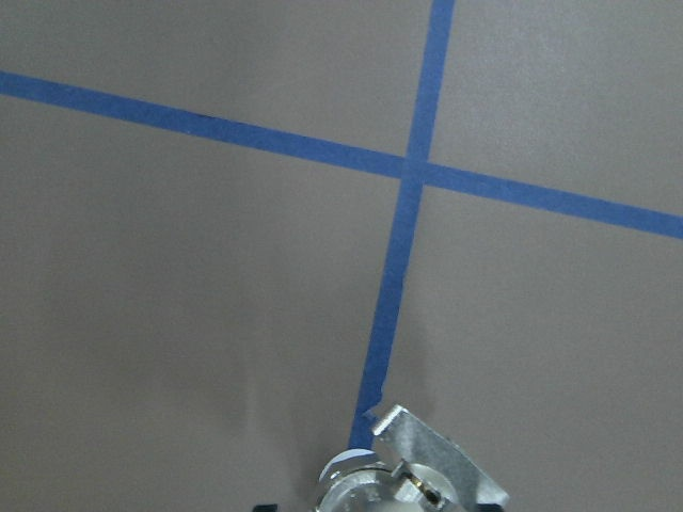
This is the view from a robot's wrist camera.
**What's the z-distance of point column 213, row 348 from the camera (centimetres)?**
20.5 centimetres.

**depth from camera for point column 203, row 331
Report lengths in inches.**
Looks like 8.1 inches.

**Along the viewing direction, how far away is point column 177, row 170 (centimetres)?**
21.1 centimetres.

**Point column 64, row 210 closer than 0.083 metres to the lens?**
no

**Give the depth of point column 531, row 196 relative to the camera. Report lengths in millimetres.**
Depth: 217 millimetres.

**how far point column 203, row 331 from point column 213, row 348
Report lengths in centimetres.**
It's about 0.8 centimetres.

